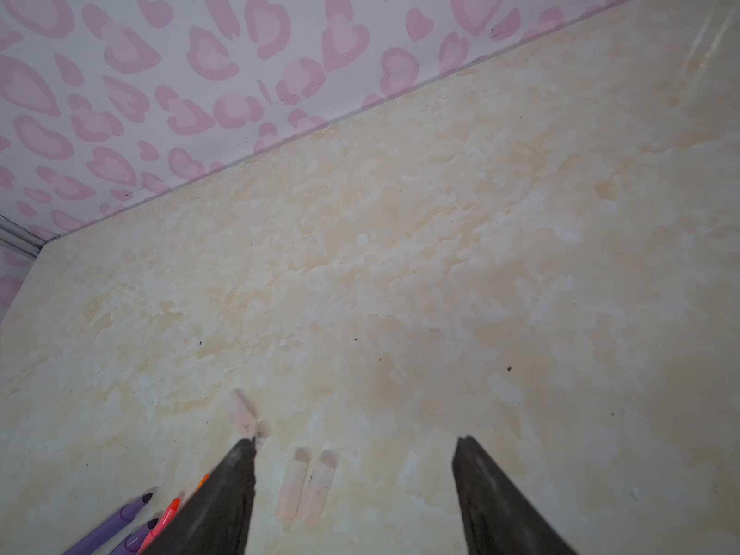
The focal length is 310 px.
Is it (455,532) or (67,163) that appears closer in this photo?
(455,532)

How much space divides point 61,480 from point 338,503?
312 mm

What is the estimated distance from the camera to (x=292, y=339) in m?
0.303

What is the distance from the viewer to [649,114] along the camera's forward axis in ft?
1.000

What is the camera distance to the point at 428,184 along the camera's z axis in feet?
1.134

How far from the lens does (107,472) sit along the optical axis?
29.4 cm

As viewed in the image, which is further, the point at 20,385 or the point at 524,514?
the point at 20,385

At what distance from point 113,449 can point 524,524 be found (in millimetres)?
400

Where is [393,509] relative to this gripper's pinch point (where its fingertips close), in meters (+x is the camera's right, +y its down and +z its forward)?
(0.022, 0.099, 0.121)

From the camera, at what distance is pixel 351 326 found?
0.955ft

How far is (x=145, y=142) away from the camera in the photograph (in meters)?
0.483

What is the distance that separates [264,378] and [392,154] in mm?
281

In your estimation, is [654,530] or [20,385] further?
[20,385]

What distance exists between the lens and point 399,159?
379mm

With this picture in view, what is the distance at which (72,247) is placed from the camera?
1.752ft

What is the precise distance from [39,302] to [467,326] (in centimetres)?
66.6

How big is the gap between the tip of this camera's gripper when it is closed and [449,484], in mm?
156

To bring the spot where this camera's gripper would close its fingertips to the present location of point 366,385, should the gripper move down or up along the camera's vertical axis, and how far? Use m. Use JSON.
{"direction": "down", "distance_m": 0.034}

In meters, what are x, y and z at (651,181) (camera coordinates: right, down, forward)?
(0.234, -0.075, 0.274)

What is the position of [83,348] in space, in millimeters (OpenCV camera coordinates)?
(-386, 89, 394)

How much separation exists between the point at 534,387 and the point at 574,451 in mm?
40

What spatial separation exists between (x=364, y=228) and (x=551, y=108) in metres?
0.232

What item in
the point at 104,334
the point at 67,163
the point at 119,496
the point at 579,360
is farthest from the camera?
the point at 67,163

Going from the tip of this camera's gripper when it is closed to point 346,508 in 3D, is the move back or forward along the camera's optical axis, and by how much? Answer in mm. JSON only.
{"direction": "forward", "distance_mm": 129}

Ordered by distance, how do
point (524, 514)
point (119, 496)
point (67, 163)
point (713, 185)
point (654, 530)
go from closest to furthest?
1. point (524, 514)
2. point (654, 530)
3. point (713, 185)
4. point (119, 496)
5. point (67, 163)

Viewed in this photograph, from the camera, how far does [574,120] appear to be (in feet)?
1.077

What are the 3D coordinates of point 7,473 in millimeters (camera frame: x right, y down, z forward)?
(-417, 210, 332)
